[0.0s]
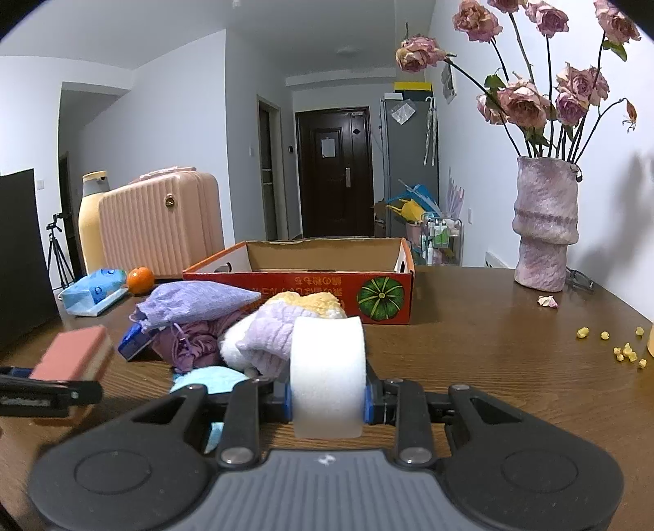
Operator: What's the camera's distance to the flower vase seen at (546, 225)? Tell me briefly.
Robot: Its depth is about 0.42 meters.
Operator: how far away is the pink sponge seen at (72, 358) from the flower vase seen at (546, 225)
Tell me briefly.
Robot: About 0.65 meters apart.
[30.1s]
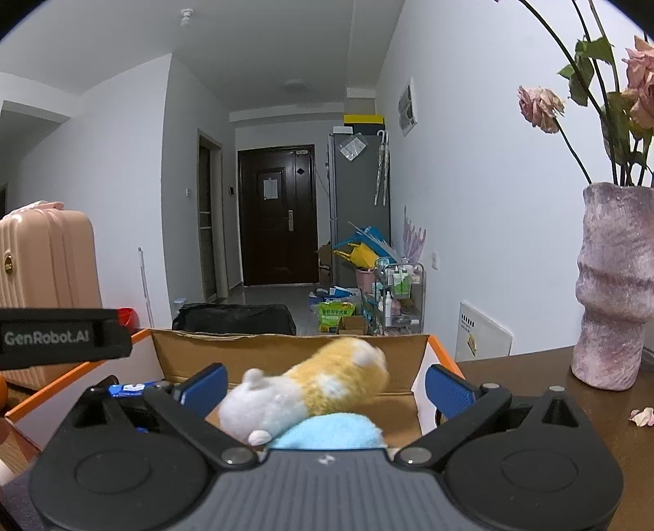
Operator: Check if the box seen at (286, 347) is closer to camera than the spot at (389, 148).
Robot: Yes.
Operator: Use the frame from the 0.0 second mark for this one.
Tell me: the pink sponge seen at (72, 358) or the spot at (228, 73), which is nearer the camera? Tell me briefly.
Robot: The pink sponge seen at (72, 358) is the nearer one.
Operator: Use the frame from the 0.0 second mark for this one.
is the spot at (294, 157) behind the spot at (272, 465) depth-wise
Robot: Yes.
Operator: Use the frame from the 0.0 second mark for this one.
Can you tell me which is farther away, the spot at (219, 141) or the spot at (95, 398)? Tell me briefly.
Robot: The spot at (219, 141) is further away.
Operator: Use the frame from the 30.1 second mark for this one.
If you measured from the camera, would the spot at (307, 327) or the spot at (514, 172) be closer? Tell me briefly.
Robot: It looks like the spot at (514, 172) is nearer.
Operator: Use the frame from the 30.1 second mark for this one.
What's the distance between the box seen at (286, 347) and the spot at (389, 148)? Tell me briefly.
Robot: Just about 2.72 meters.
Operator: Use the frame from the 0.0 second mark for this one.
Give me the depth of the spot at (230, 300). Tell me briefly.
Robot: The camera is 0.31 meters from the spot at (230, 300).
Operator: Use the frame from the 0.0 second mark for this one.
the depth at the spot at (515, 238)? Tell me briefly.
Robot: 1.04 meters.
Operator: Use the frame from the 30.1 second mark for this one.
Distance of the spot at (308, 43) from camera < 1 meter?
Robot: No.
